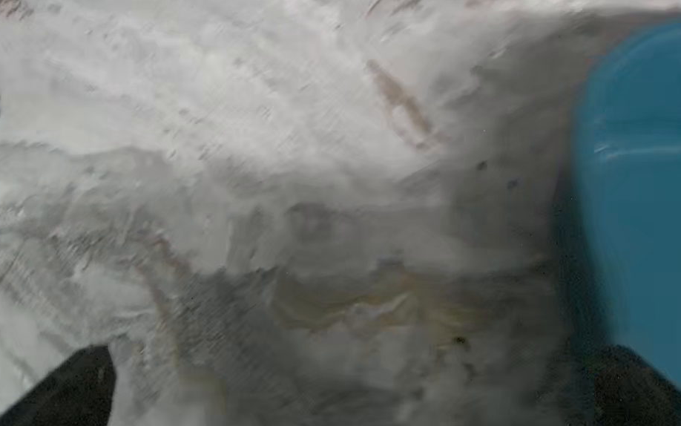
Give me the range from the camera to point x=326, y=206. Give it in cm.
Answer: approx. 20.8 cm
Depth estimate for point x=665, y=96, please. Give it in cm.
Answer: approx. 16.8 cm
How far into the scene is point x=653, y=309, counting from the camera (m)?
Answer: approx. 0.181 m
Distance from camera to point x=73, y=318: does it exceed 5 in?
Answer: yes
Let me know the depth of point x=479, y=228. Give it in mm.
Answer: approx. 198 mm
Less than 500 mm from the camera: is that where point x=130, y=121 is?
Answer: yes
